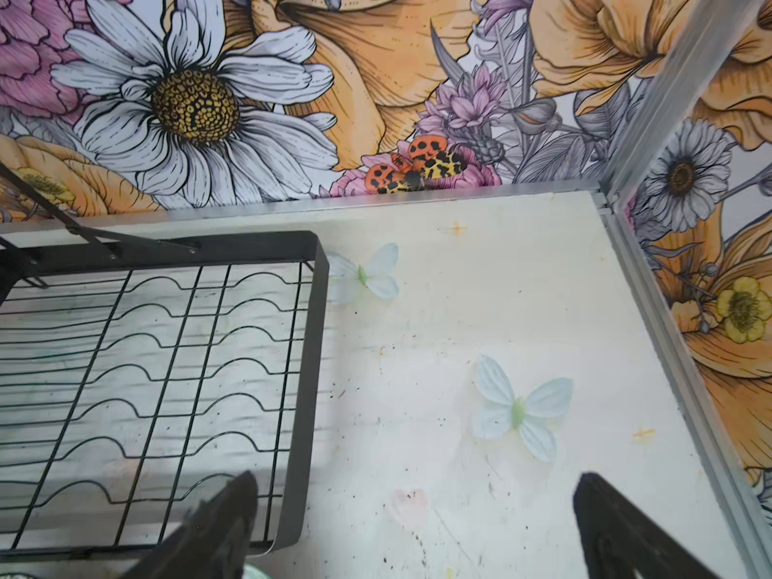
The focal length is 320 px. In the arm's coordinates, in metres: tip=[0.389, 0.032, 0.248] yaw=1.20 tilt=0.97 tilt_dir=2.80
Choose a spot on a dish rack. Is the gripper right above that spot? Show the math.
Dish rack: pixel (141, 354)
Going straight down, the gripper lands at: (425, 496)
Offset right in the picture: about -0.314 m
Offset up in the picture: about 0.132 m
Picture right, in the arm's axes = (cos(yaw), sin(yaw)) = (cos(1.20), sin(1.20)) = (0.362, 0.932)
Picture up, in the arm's axes = (-sin(yaw), cos(yaw)) = (-0.932, 0.362)
Move = offset right * picture right + offset up * picture up = -0.314 * (0.362, 0.932) + 0.132 * (-0.932, 0.362) = (-0.237, -0.245) m
New position = tip + move = (0.389, 0.032) + (-0.237, -0.245) = (0.152, -0.213) m
Distance to move = sqrt((-0.237)^2 + (-0.245)^2) = 0.341 m
Lined up (within 0.02 m)? 0.341 >= 0.02, so no
